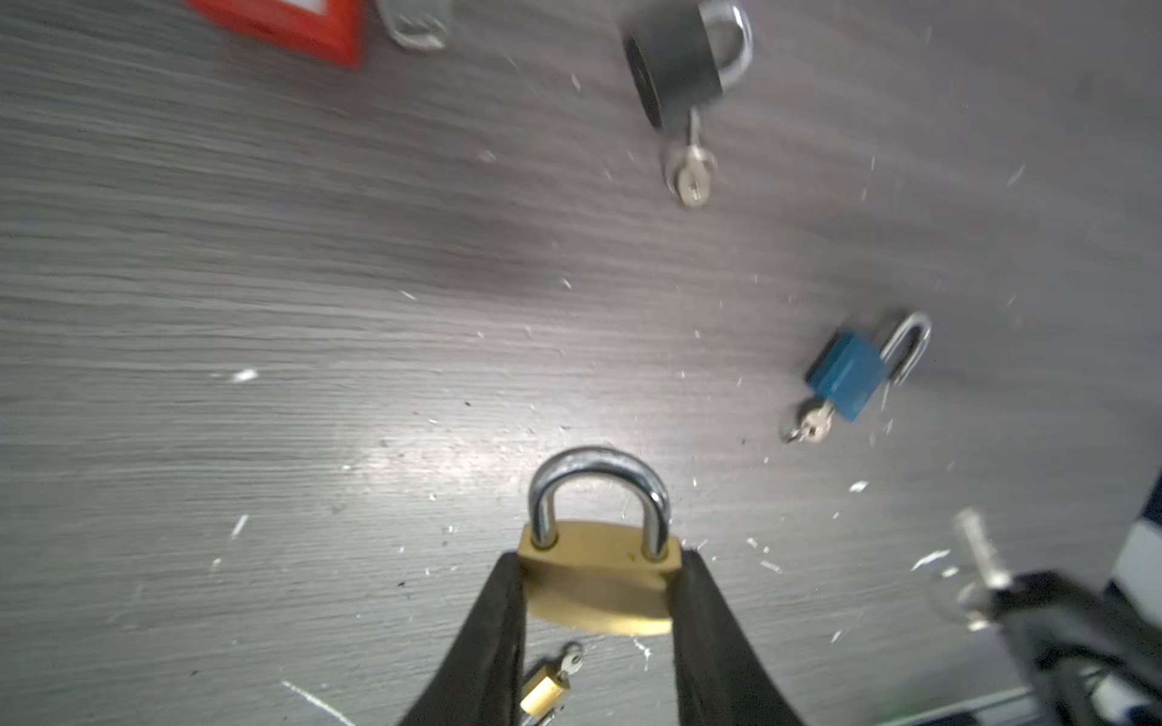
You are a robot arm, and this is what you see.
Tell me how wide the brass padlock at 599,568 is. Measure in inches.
1.3 in
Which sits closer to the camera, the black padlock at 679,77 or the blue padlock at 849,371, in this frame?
the black padlock
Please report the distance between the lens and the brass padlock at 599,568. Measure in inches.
3.3 in
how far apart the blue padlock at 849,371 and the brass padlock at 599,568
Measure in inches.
7.3 in
